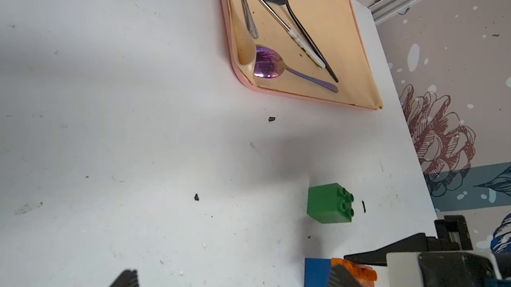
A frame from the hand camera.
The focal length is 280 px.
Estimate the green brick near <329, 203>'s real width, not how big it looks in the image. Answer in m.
Roughly 0.048 meters.
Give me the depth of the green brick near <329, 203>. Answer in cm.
Roughly 31.1 centimeters.
